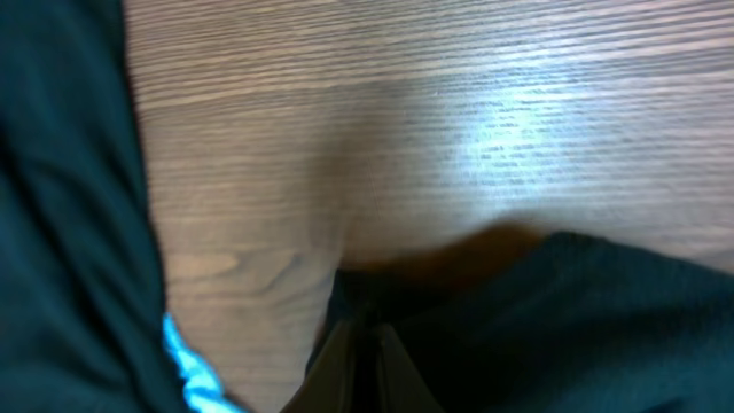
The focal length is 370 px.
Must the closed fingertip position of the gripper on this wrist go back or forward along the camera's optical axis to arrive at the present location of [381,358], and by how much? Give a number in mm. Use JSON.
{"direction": "back", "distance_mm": 22}

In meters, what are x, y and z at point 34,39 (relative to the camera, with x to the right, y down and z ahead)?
(-0.184, -0.092, 0.203)

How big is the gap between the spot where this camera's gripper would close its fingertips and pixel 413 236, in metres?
0.111

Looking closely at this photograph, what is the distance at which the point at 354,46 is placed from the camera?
190 mm

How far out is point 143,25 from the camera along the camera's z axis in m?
0.206

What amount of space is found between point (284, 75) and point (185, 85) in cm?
5.9

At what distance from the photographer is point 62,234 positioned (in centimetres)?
21.4

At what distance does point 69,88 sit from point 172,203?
83 millimetres

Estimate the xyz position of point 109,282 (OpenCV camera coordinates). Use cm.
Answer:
(-15.2, 4.4, 21.6)

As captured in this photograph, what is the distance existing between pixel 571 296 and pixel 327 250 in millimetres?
131

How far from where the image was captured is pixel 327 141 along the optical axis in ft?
0.658

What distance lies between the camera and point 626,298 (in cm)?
18.6

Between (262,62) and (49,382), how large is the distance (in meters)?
0.228

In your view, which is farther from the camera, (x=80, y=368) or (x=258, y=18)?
(x=80, y=368)

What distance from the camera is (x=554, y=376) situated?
7.51 inches

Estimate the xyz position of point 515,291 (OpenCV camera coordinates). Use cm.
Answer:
(7.6, 4.4, 19.1)

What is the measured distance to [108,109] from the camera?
209 mm

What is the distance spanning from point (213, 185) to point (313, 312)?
0.309ft

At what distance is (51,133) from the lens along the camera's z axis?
211mm

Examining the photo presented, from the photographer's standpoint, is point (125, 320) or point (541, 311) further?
point (125, 320)

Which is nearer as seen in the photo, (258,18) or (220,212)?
(258,18)

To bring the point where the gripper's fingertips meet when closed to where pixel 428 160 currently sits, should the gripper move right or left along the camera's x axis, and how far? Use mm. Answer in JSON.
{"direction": "right", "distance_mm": 32}

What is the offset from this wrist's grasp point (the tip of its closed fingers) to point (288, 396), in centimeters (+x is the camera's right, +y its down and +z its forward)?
(-4.9, 8.4, 13.6)

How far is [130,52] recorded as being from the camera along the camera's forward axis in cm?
20.9
